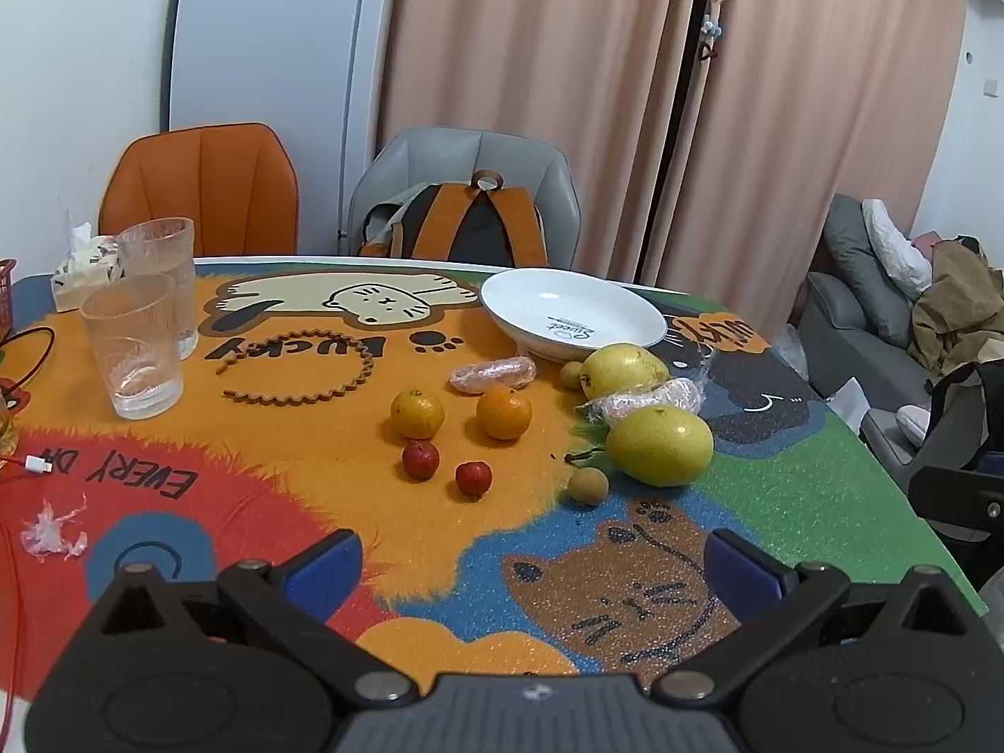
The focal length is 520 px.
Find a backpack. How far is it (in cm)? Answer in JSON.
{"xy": [484, 222], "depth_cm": 93.7}
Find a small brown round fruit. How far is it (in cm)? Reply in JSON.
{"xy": [589, 484], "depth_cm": 35.3}
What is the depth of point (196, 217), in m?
0.939
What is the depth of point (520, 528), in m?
0.333
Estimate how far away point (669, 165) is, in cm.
166.5
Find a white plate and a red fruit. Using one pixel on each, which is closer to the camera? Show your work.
White plate: pixel (558, 314), depth ≈ 60.3 cm
Red fruit: pixel (421, 459), depth ≈ 34.6 cm
Depths: 34.6 < 60.3
Answer: red fruit
